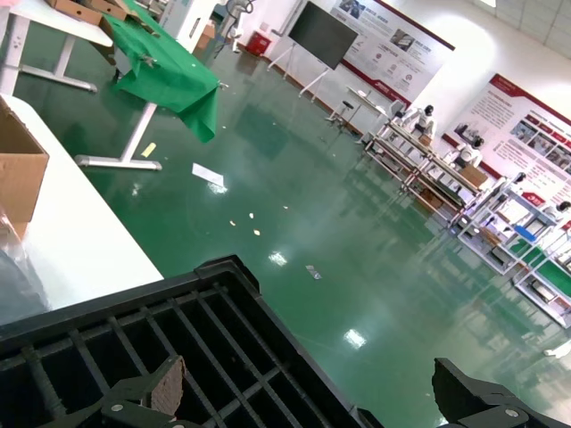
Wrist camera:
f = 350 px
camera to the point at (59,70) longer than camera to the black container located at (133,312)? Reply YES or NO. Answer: YES
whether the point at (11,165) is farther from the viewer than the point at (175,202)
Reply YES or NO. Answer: NO
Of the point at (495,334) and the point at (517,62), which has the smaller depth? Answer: The point at (495,334)
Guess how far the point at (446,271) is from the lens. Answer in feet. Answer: About 13.3 feet
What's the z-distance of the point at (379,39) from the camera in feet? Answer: About 20.5 feet
